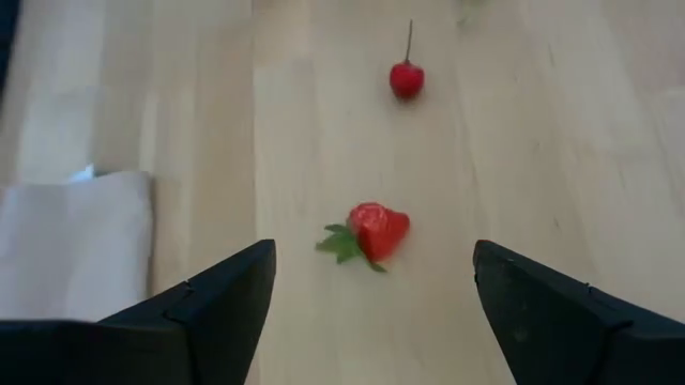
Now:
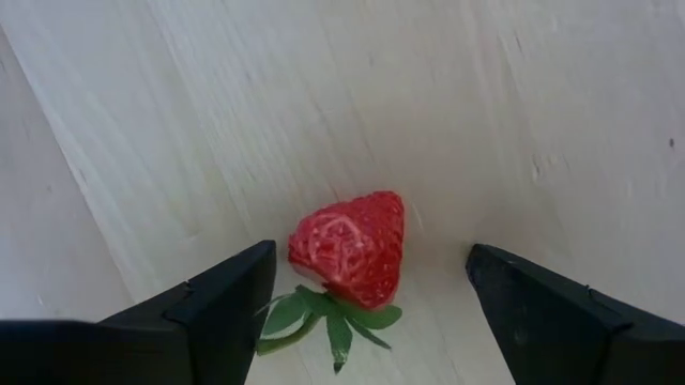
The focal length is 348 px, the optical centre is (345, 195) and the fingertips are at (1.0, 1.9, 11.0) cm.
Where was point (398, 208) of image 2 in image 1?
[409, 219]
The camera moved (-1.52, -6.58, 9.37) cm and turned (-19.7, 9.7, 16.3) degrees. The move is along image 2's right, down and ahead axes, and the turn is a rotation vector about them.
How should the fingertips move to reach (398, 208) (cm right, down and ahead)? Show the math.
In image 1: (409, 219)
Lens distortion: small
Corrected for the turn = (409, 219) rotated by (19.7, -9.7, -16.3) degrees = (338, 88)
Disparity in y = 88 − 208 = -120 px
Pixels from centre = 88 − 195 = -107 px
Depth = (focal length × move down − pixels from centre × move ahead) ÷ disparity = (348 × (-6.58) − (-107) × 9.37) ÷ (-120) = (-2289.84 − (-1002.59)) ÷ (-120) = -1287.25 ÷ (-120) = 10.7 cm
Right of the camera = (x − centre x) × depth ÷ focal length = (398 − 345) × 10.7 ÷ 348 = 1.6 cm
Down from the camera = (y − centre y) × depth ÷ focal length = (208 − 195) × 10.7 ÷ 348 = 0.4 cm
Offset = (right, down, depth) − fingertips = (1.6, 0.4, 10.7) − (1.0, 1.9, 11.0) = (0.6, -1.5, -0.3) cm
Between the fingers? maybe
